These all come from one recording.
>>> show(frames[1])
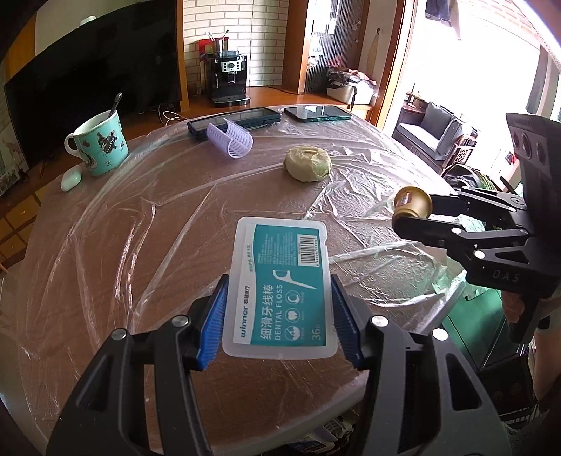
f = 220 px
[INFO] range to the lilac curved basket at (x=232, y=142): 256 mm.
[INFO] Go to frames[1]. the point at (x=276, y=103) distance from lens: 1202 mm.
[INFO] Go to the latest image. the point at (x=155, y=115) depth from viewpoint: 1036 mm.
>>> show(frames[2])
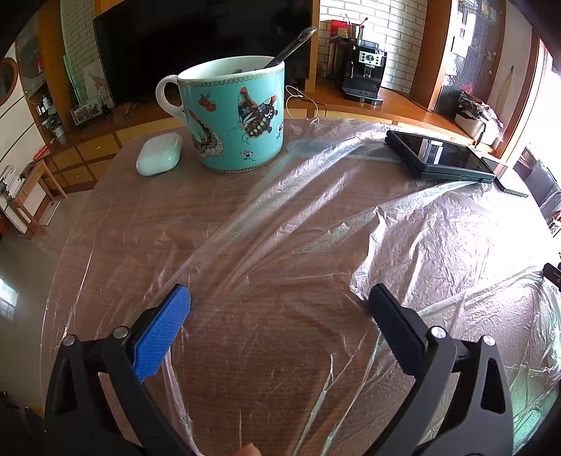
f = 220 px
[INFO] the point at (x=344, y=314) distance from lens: 105 mm.
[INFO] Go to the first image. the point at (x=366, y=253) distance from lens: 194 mm.
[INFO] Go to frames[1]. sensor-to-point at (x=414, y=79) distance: 2039 mm.
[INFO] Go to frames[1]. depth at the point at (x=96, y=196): 215 mm.
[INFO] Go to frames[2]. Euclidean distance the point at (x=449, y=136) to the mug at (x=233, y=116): 1418 mm.
